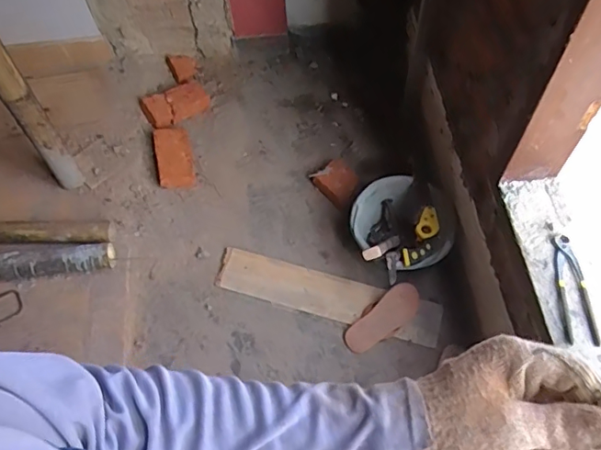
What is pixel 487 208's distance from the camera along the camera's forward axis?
1198mm

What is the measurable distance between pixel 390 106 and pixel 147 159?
0.77 meters

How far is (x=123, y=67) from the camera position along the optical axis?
6.104 ft

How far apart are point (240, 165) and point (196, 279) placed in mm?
397

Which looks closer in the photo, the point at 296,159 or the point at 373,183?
the point at 373,183

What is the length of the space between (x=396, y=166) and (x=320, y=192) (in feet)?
0.80

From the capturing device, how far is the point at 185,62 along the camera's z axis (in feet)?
5.83

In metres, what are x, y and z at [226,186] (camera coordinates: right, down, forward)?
(-0.230, -0.119, 1.640)

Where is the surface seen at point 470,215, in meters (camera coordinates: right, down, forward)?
(0.404, -0.023, 1.250)

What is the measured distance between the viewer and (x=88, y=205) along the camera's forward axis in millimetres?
1602

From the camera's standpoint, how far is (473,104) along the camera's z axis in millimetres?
1305

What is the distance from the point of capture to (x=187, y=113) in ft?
5.71

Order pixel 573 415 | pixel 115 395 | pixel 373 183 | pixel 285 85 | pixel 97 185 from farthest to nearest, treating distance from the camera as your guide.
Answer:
pixel 285 85
pixel 97 185
pixel 373 183
pixel 115 395
pixel 573 415

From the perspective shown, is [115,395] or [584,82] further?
[584,82]

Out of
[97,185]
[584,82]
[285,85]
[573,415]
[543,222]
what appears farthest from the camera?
[285,85]

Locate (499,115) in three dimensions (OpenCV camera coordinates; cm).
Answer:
(42.6, -23.5, 112.7)

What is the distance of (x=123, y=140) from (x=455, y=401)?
5.091 feet

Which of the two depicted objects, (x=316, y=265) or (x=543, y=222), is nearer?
(x=543, y=222)

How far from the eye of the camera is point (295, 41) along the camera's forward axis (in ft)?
6.00

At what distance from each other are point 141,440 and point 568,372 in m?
0.27

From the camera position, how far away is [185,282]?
1.48 meters

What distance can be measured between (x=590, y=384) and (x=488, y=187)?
36.56 inches

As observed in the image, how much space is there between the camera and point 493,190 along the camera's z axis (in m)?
1.16
